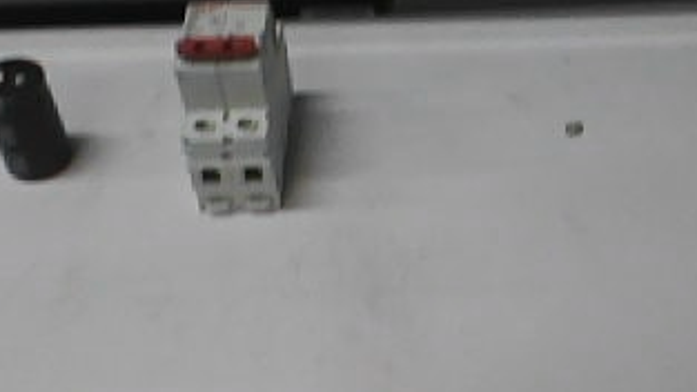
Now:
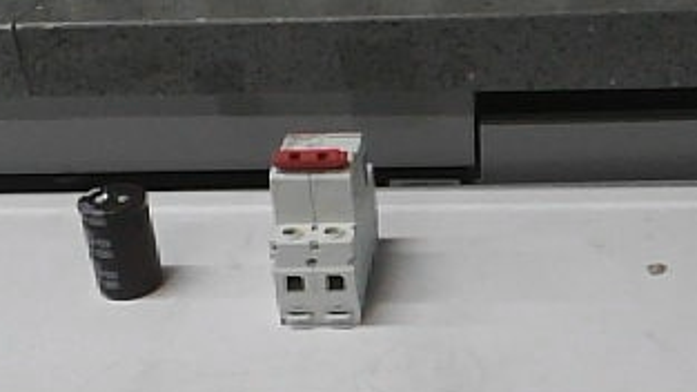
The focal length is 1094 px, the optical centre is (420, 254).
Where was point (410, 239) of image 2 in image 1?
[326, 94]
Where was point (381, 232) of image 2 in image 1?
[295, 87]
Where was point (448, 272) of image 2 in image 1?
[366, 136]
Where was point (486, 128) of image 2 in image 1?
out of view
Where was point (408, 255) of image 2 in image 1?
[324, 115]
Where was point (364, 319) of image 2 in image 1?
[284, 203]
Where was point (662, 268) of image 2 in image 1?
[579, 127]
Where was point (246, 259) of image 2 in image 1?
[157, 123]
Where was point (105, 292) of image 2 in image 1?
[13, 173]
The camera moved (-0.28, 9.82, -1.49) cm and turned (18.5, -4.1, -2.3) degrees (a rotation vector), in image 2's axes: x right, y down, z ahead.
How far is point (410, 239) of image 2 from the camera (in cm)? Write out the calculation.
Match in image 1: (326, 94)
Lens distortion: small
Without the rotation = (326, 94) rotated by (-18.5, 4.1, 2.3) degrees = (404, 448)
Parallax in y = 448 - 239 = 209 px
Pixels from centre = 448 - 254 = 194 px
Depth = (focal length · move down - pixels from centre · move ahead) / parallax = (1094 · 9.82 - 194 · (-1.49)) / 209 = (10743.08 - (-289.06)) / 209 = 11032.14 / 209 = 52.8 cm
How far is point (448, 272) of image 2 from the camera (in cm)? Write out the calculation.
Match in image 1: (366, 136)
Lens distortion: small
Without the rotation = (366, 136) rotated by (-18.5, 4.1, 2.3) degrees = (442, 493)
Parallax in y = 493 - 272 = 221 px
Pixels from centre = 493 - 254 = 239 px
Depth = (focal length · move down - pixels from centre · move ahead) / parallax = (1094 · 9.82 - 239 · (-1.49)) / 221 = (10743.08 - (-356.11)) / 221 = 11099.19 / 221 = 50.2 cm
